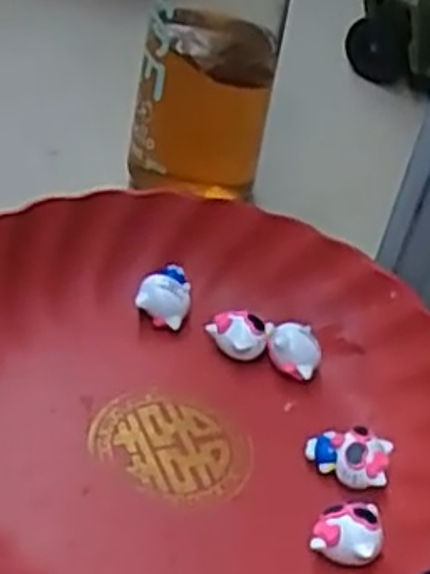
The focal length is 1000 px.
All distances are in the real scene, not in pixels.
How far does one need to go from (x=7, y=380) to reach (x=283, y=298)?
14.7cm

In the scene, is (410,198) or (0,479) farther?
(410,198)

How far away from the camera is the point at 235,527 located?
1.315 ft

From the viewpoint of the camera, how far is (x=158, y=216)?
1.655 feet

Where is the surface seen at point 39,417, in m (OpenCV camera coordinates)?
(-0.075, 0.056, 0.427)

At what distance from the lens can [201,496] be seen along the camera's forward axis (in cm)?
41.3

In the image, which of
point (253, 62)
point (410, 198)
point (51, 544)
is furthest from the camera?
point (253, 62)

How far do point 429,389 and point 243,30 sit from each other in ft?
0.724

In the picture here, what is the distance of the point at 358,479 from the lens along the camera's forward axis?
42.0 centimetres

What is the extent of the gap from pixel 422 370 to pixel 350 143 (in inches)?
17.52

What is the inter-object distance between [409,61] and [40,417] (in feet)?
1.434

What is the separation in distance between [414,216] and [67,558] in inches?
8.75

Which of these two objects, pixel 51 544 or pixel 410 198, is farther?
pixel 410 198

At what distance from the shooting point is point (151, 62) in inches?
20.76

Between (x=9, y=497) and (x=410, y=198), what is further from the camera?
(x=410, y=198)

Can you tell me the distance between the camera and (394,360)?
1.543ft

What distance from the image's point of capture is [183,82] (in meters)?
0.529

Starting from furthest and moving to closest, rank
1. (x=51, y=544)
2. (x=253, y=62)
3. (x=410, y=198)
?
1. (x=253, y=62)
2. (x=410, y=198)
3. (x=51, y=544)

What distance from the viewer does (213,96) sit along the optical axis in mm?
542

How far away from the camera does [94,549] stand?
38.7 centimetres

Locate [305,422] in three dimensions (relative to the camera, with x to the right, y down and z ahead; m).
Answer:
(0.042, 0.064, 0.464)

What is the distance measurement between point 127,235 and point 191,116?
0.303 ft

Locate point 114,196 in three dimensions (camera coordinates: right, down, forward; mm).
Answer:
(-50, -44, 494)
